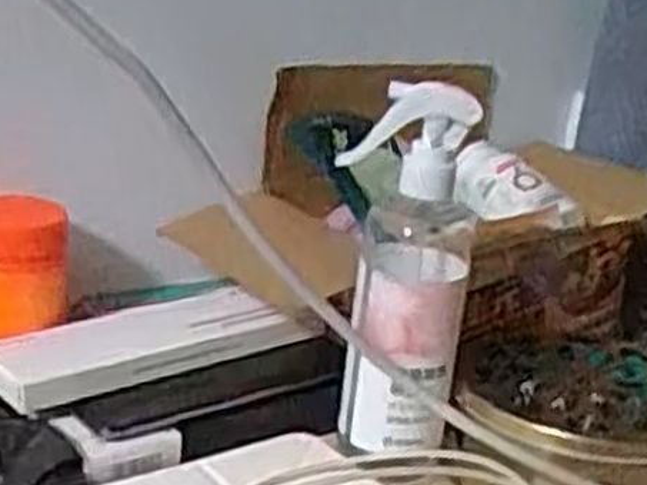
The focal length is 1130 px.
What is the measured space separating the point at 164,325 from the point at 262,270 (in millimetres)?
105

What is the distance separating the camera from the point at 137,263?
2.219 ft

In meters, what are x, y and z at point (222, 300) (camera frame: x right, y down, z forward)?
(-0.056, 0.032, 0.639)

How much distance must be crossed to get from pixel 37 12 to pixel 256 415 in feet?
0.78

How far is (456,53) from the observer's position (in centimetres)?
76.0

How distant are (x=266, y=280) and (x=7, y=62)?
247 mm

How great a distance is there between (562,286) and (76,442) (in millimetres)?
297

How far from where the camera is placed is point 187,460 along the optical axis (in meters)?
0.56

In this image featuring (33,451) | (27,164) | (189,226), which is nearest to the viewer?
(33,451)

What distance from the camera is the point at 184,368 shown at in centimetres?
59.5

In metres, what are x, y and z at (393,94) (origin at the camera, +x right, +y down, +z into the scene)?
(0.033, -0.070, 0.536)

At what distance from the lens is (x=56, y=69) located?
50.3 centimetres

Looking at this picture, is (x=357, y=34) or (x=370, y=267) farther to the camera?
(x=357, y=34)

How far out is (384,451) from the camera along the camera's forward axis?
0.57 m

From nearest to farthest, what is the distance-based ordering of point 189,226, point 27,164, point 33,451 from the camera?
point 33,451 < point 27,164 < point 189,226

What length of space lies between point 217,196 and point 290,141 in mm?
74

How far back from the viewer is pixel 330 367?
2.062 ft

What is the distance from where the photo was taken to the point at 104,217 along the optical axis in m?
0.64

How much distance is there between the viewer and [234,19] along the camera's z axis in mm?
669

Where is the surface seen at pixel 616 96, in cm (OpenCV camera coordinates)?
(21.1, -10.6, 80.9)

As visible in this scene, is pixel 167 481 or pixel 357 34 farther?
pixel 357 34

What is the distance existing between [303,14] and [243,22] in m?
0.04
